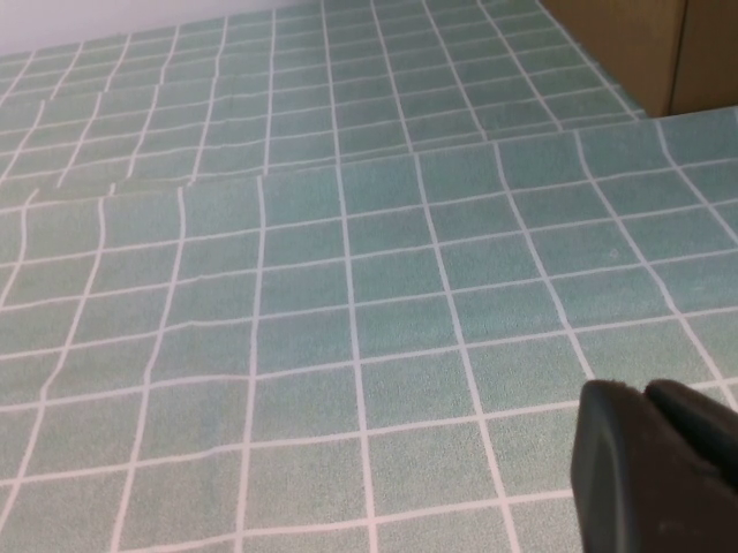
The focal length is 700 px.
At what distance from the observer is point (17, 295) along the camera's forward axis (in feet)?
1.333

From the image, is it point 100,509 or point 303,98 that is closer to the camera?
point 100,509

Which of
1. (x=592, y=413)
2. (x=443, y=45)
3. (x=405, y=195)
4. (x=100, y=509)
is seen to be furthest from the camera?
(x=443, y=45)

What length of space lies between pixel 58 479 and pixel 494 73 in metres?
0.390

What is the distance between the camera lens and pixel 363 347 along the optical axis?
12.84 inches

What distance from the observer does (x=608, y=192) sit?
383 mm

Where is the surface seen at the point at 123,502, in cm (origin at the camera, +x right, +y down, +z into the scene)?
(-9.9, 8.8, 28.3)

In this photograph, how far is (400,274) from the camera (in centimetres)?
36.2

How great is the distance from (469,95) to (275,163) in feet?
0.478

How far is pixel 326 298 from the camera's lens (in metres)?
0.357

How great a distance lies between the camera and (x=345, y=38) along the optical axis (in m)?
0.617

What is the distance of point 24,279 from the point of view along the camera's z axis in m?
0.417

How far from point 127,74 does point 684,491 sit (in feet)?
2.142

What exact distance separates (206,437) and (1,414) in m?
0.110

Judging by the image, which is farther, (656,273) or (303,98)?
(303,98)

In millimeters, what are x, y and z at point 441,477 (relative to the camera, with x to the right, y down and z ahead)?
(26, 74, 266)

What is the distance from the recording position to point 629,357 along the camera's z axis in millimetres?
296

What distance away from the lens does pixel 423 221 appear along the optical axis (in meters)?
0.392

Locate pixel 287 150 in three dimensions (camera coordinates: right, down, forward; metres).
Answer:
(-0.058, -0.091, 0.483)

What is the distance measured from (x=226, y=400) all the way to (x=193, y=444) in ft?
0.082

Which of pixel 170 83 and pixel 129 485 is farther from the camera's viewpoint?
pixel 170 83

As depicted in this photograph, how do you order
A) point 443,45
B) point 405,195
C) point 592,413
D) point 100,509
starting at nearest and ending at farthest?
point 592,413, point 100,509, point 405,195, point 443,45

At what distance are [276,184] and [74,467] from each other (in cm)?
21.4
